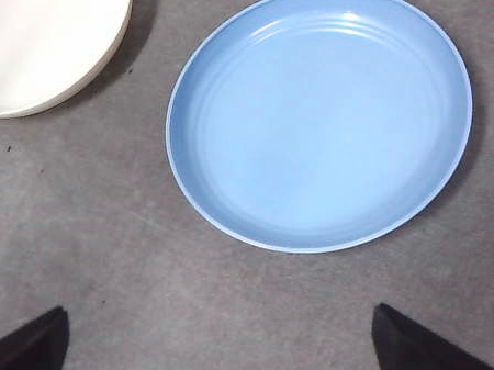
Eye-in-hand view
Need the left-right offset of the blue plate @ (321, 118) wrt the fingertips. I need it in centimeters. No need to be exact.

Something like 7 cm right.

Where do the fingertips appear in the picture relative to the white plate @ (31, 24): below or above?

The fingertips appear below the white plate @ (31, 24) in the picture.

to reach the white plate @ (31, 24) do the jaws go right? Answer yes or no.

No

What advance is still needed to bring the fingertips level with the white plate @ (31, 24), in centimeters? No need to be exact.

Roughly 38 cm ahead of the tips.

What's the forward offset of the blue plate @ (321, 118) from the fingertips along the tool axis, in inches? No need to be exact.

Around 10 in to go.

